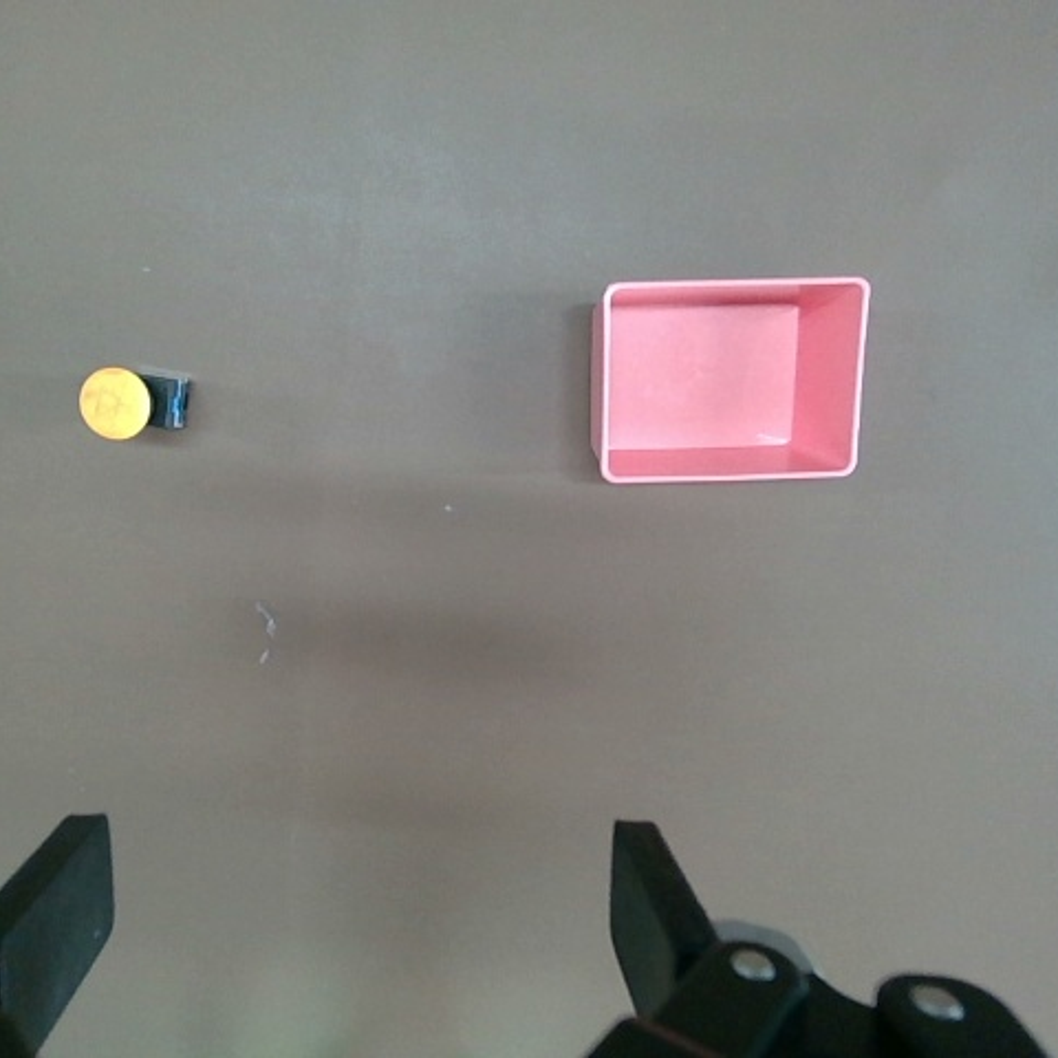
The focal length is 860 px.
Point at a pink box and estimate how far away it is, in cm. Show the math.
Position in the image: (730, 380)
Edges: (592, 384), (861, 377)
Apparent span = sqrt((861 - 592)^2 + (384 - 377)^2) = 269 px
Real span: about 15.2 cm
Distance from the camera = focal length * real span / apparent span = 860 * 15.2 / 269 = 48.6 cm
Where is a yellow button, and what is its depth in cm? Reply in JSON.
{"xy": [120, 404], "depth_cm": 46.3}
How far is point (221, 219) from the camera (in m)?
0.52
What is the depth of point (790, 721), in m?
0.59
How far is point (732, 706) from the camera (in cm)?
58.8
